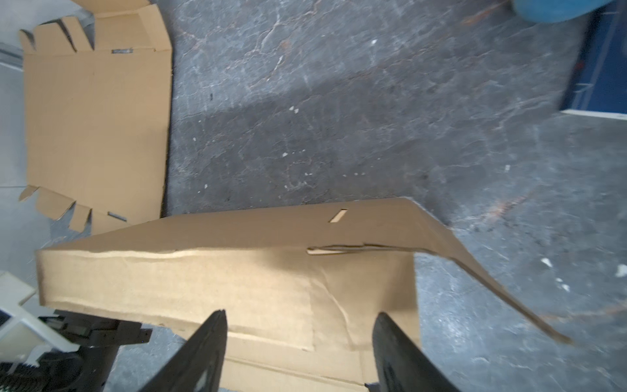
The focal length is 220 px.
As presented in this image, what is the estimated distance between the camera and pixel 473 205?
21.3 cm

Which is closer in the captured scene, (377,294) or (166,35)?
(377,294)

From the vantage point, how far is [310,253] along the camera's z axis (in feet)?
0.36

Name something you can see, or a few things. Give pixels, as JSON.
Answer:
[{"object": "blue box", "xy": [600, 77]}]

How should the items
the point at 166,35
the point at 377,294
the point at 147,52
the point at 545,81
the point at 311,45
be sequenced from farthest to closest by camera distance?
1. the point at 147,52
2. the point at 166,35
3. the point at 311,45
4. the point at 545,81
5. the point at 377,294

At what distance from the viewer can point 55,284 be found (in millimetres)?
192

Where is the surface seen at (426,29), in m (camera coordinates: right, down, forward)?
(0.125, -0.154, 0.216)

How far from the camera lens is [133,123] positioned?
0.38 metres

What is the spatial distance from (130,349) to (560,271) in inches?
25.70

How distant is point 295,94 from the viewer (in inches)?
10.65

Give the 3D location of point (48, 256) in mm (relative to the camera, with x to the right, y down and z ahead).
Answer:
(-221, 50, 193)

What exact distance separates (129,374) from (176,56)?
0.57m

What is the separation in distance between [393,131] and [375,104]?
0.113 feet

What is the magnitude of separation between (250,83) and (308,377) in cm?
36.1

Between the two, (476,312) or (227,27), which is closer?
(476,312)

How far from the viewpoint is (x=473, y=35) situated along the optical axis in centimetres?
20.4

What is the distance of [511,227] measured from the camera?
20.4 centimetres

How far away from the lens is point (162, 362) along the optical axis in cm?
40.0
